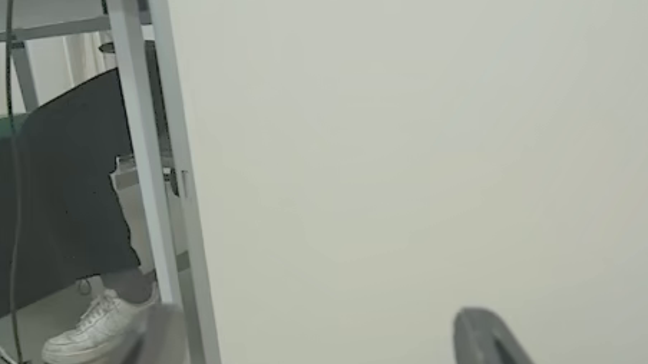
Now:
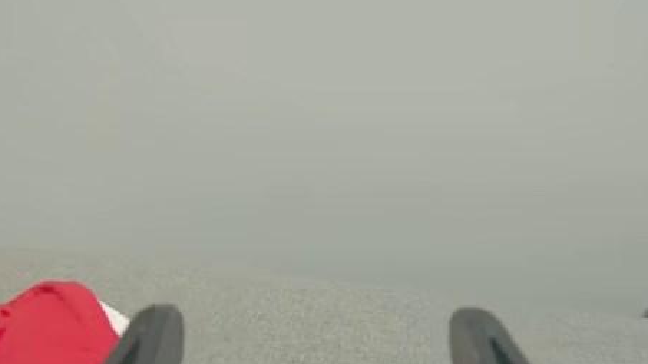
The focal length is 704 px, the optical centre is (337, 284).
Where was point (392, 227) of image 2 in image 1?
out of view
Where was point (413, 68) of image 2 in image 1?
out of view
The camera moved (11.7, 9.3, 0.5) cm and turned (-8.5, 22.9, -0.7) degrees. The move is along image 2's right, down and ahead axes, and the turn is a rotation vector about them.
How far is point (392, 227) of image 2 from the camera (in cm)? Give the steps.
Match in image 1: out of view, so can't triangulate
Estimated depth ≈ 70.5 cm
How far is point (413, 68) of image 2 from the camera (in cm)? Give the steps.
Match in image 1: out of view, so can't triangulate
Estimated depth ≈ 63.2 cm
